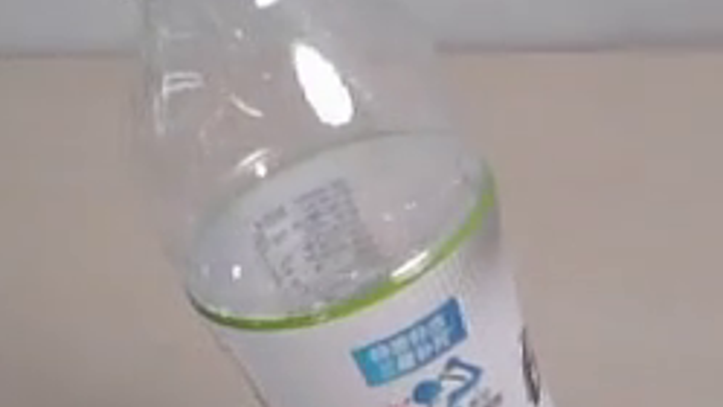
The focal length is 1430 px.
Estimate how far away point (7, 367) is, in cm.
57.3
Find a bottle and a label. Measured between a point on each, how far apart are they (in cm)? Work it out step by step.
Bottle: at (320, 196), depth ≈ 27.3 cm
Label: at (405, 393), depth ≈ 28.5 cm
Offset in the image plane ≈ 4.3 cm
Depth offset = 28.5 − 27.3 = 1.2 cm
Distance = √(offset in the image plane² + depth offset²) = √(4.3² + 1.2²) = 4.5 cm
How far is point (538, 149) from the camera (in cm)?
56.0
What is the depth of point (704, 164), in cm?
51.1
